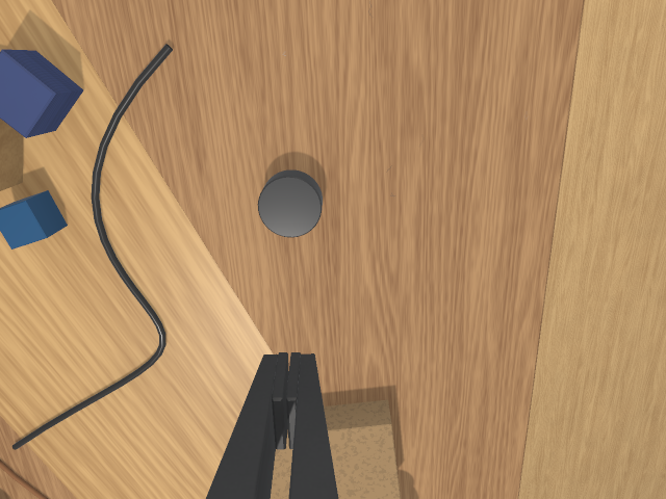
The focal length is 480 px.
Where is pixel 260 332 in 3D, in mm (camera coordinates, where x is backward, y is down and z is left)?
(-401, 70, 61)

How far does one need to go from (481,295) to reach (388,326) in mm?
79

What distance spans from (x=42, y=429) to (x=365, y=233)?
34.6 centimetres

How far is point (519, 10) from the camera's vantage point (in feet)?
1.019

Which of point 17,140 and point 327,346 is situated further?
point 327,346

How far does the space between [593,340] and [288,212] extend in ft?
3.472

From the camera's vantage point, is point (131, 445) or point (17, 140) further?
point (131, 445)

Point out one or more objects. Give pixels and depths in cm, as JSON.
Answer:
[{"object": "block", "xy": [33, 93], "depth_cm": 29.6}, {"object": "cylinder", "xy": [290, 204], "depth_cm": 33.7}, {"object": "box", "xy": [352, 453], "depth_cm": 40.8}]

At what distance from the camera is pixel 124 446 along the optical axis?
0.448 meters

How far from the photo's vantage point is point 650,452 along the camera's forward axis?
126.2cm

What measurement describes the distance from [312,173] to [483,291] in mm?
167

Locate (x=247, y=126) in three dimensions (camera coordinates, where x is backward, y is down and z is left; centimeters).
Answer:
(-33.9, -8.8, 6.1)

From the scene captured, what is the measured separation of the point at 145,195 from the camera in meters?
0.358

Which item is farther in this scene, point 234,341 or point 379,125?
point 234,341

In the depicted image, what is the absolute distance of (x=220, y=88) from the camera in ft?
1.083

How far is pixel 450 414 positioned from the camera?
1.415 ft

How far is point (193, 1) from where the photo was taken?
31.0cm

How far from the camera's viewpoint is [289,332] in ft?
1.316
